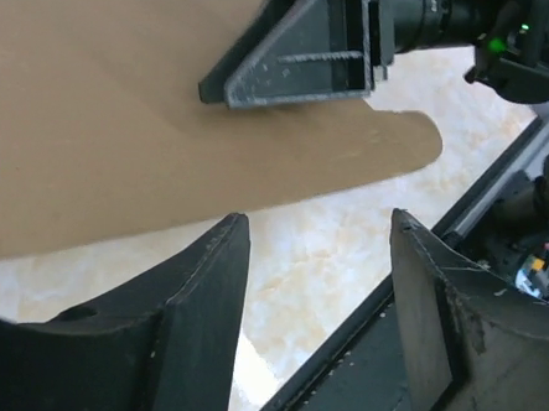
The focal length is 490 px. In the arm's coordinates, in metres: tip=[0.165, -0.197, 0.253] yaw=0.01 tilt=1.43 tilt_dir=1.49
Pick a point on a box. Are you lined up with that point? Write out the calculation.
Box: pixel (98, 110)
Spot straight below the gripper: (139, 341)
Error right in the image ≈ -0.066 m
Error up in the image ≈ 0.096 m
Image right, in the arm's axes = (cos(yaw), sin(yaw)) = (cos(0.01), sin(0.01)) = (1.000, 0.010)
Image up, in the arm's axes = (-sin(yaw), cos(yaw)) = (-0.010, 1.000)
Move = error right · image right + error up · image up = -0.066 · (1.000, 0.010) + 0.096 · (-0.010, 1.000) = (-0.067, 0.095) m
New position = tip + move = (0.165, -0.197) + (-0.067, 0.095) = (0.098, -0.102) m
Distance to move = √((-0.067)² + 0.095²) = 0.116 m
Lined up (within 0.02 m)? 0.116 ≥ 0.02, so no
